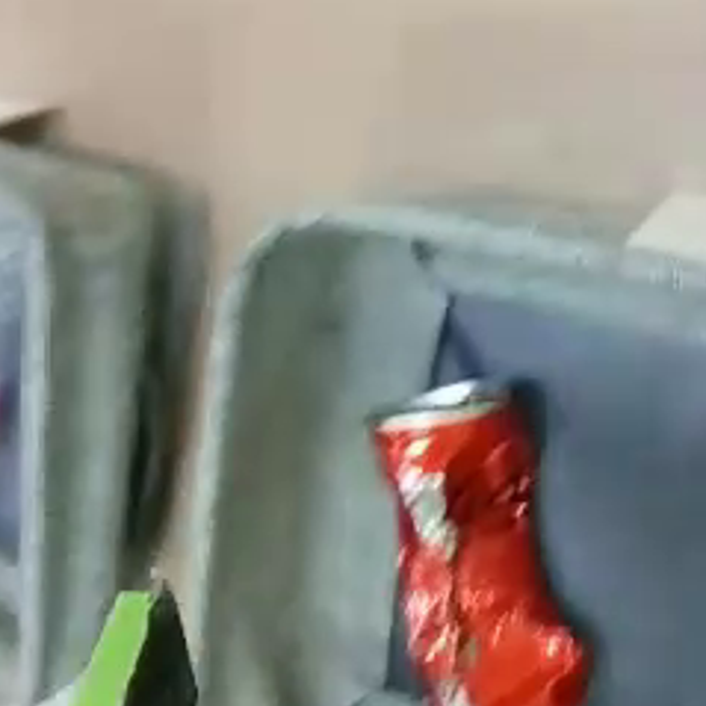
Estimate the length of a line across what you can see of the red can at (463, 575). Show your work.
Actual size ≈ 4.7 cm
Endpoints: (403, 591), (535, 557)
Size in pixels = sqrt((535 - 403)^2 + (591 - 557)^2) = 136 px
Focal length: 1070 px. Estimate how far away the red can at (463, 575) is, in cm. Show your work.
Depth = focal length * actual size / size in pixels = 1070 * 4.7 / 136 = 37.0 cm
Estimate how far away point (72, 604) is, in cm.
39.5
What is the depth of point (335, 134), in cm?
40.4
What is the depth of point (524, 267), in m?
0.364
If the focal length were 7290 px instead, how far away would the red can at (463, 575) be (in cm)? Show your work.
Depth = focal length * actual size / size in pixels = 7290 * 4.7 / 136 = 251.9 cm
